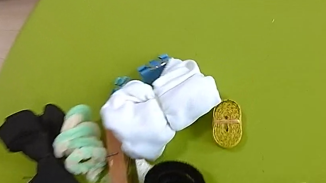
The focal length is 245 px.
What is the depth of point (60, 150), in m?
0.146
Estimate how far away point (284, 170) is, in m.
0.151
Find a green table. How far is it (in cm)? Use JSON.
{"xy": [267, 2], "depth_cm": 18.8}
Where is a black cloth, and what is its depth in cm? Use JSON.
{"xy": [37, 141], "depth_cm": 14.8}
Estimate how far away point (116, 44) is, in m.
0.195
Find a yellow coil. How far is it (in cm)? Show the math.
Location: (228, 123)
Endpoints: (227, 99), (227, 148)
Span in pixels = 148 − 99 = 49 px
True span ≈ 3.1 cm
Distance = focal length × true span ÷ span in pixels = 245 × 3.1 ÷ 49 = 15.5 cm
